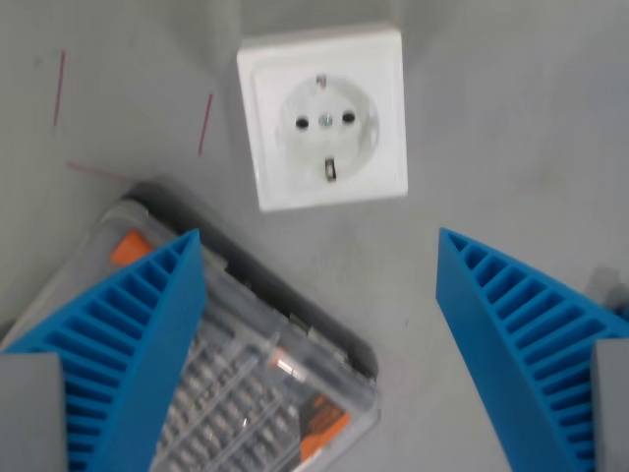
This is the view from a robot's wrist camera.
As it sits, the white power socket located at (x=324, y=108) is 0.049 metres tall.
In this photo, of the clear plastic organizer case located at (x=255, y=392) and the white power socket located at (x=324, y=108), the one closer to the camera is the white power socket.
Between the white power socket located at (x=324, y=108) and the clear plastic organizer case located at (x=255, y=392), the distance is 0.155 metres.
